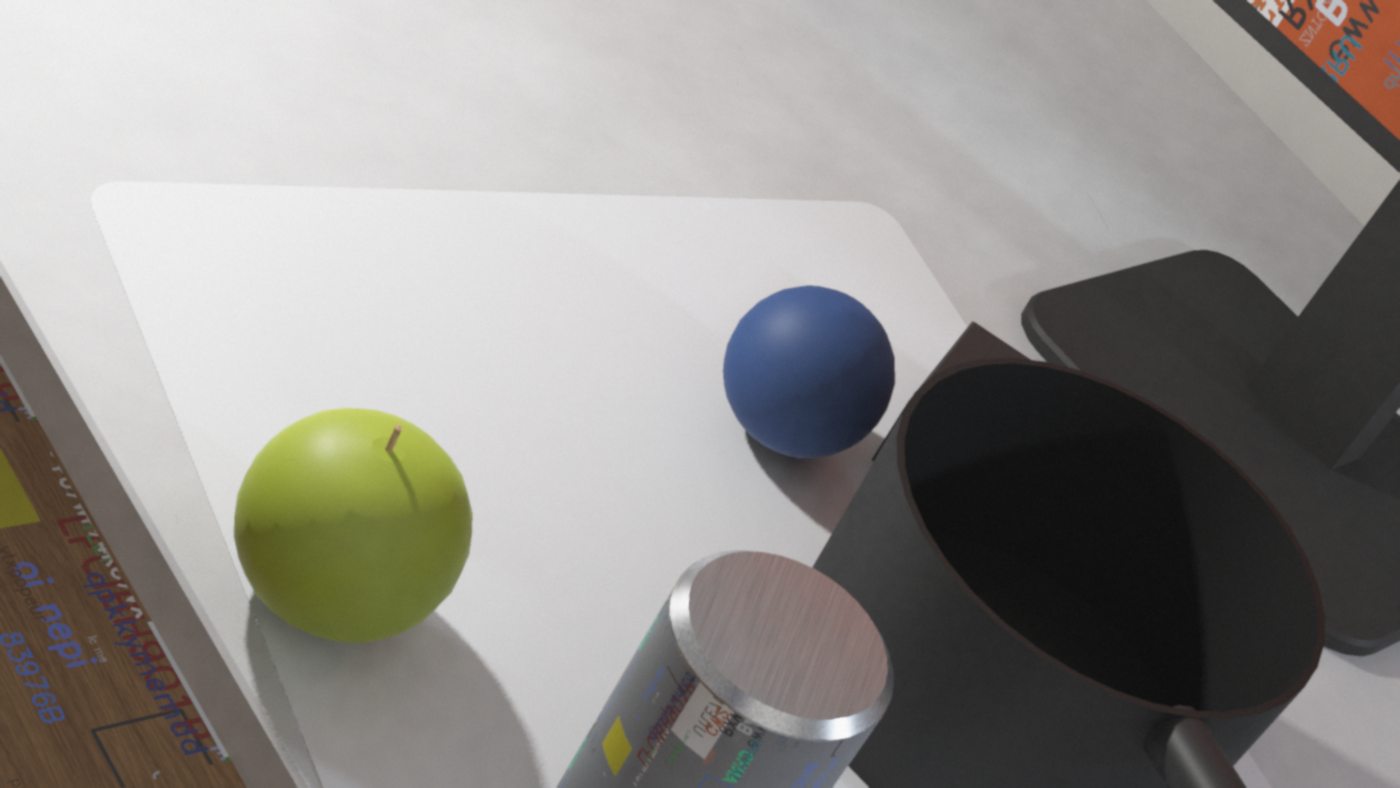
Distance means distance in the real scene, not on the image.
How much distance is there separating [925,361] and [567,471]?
21.0cm

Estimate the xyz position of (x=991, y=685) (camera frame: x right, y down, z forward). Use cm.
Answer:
(9.7, 9.7, 85.3)

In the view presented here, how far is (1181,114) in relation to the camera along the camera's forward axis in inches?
53.66

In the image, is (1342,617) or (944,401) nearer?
(944,401)

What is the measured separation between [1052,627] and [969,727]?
0.14 metres

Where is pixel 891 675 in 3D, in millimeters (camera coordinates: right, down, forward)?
(58, 86, 783)

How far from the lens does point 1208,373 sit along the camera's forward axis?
3.835 ft

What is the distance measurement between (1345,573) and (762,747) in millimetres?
432

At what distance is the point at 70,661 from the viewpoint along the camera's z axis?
169.0 centimetres

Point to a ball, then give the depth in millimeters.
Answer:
(809, 371), 971 millimeters

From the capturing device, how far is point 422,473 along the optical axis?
82.0 centimetres

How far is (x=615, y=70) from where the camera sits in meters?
1.17

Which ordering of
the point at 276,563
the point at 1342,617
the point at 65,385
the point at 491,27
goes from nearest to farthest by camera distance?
1. the point at 276,563
2. the point at 65,385
3. the point at 1342,617
4. the point at 491,27

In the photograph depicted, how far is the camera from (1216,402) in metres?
1.15

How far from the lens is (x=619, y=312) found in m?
1.04

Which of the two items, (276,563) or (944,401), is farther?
(944,401)

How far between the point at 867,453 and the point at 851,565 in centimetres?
14.4

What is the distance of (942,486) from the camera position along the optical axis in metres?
0.99
